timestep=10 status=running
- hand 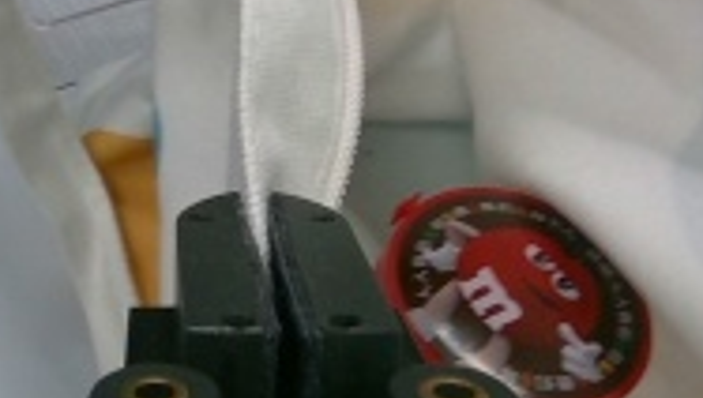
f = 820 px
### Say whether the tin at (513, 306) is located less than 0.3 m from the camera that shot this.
yes

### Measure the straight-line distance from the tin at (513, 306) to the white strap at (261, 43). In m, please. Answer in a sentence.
The distance from the tin at (513, 306) to the white strap at (261, 43) is 0.108 m.

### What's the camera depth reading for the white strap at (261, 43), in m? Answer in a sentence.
Looking through the camera, the white strap at (261, 43) is about 0.118 m away.

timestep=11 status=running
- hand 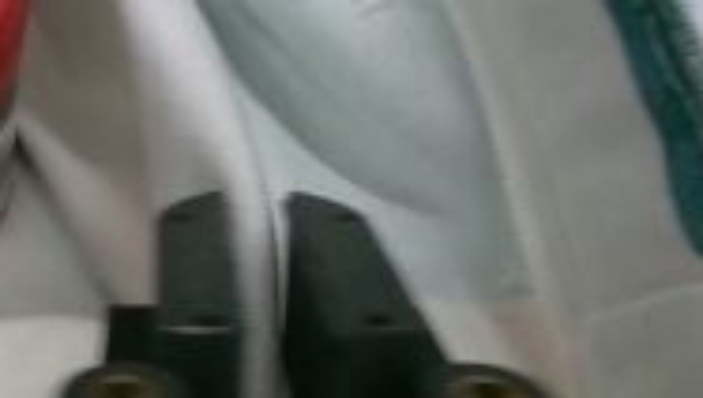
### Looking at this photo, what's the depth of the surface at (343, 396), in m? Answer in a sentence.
The camera is separated from the surface at (343, 396) by 0.078 m.

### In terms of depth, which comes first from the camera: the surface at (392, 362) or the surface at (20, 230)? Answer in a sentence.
Out of the surface at (392, 362) and the surface at (20, 230), closest to the camera is the surface at (392, 362).

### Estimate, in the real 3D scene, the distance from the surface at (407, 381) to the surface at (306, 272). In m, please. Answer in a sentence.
As the crow flies, the surface at (407, 381) to the surface at (306, 272) is 0.017 m.

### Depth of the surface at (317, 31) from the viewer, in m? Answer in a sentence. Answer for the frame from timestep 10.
Seen from the camera, the surface at (317, 31) lies at a depth of 0.126 m.

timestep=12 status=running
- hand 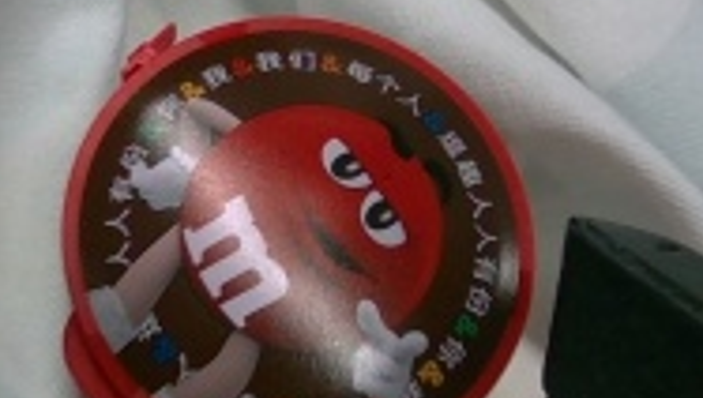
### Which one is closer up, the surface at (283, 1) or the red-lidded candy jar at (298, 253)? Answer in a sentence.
Depth-wise, of the surface at (283, 1) and the red-lidded candy jar at (298, 253), the nearer is the red-lidded candy jar at (298, 253).

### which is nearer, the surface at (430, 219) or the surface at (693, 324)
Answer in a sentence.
Looking at the surface at (430, 219) and the surface at (693, 324), the camera sits closer to the surface at (693, 324).

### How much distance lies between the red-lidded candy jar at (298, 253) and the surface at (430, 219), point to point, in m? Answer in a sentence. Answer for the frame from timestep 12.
In the real scene, the red-lidded candy jar at (298, 253) and the surface at (430, 219) are separated by 0.019 m, point to point.

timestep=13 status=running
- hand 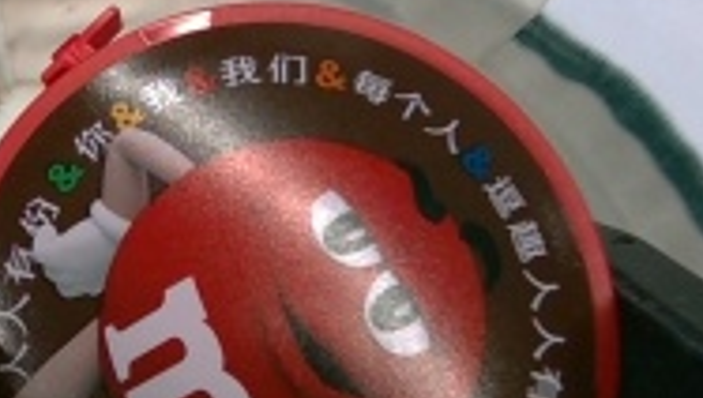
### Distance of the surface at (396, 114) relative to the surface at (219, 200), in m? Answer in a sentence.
The actual distance between the surface at (219, 200) and the surface at (396, 114) is close to 0.017 m.

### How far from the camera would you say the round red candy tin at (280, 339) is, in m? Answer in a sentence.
The distance between the lens and the round red candy tin at (280, 339) is 0.070 m.

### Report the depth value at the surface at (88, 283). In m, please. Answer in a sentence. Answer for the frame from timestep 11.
The distance between the lens and the surface at (88, 283) is 0.152 m.

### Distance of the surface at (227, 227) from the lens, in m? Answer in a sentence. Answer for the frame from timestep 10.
Seen from the camera, the surface at (227, 227) lies at a depth of 0.099 m.

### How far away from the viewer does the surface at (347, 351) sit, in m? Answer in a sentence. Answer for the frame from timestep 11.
The distance between the lens and the surface at (347, 351) is 0.078 m.

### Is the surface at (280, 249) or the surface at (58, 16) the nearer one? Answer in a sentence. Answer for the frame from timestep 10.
Out of the surface at (280, 249) and the surface at (58, 16), closest to the camera is the surface at (280, 249).

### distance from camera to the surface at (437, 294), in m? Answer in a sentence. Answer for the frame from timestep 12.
In camera coordinates, the surface at (437, 294) has a depth of 0.111 m.

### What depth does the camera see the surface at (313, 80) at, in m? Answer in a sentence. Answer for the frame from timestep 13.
The camera is separated from the surface at (313, 80) by 0.072 m.

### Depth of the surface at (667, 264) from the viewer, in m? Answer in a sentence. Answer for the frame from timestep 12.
The camera depth at the surface at (667, 264) is 0.090 m.

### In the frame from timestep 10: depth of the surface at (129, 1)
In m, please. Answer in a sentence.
The camera's distance to the surface at (129, 1) comes out to 0.345 m.

